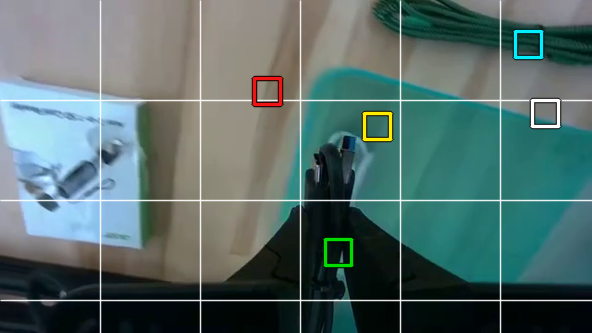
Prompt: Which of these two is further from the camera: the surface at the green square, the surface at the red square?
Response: surface at the red square

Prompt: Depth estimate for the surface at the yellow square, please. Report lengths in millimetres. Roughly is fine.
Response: 219

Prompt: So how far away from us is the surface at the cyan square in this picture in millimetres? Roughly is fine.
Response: 189

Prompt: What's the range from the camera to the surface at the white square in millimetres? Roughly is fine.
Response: 222

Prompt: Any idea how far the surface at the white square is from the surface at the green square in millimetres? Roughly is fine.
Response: 223

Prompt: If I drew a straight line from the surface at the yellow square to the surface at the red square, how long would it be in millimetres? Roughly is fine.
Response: 83

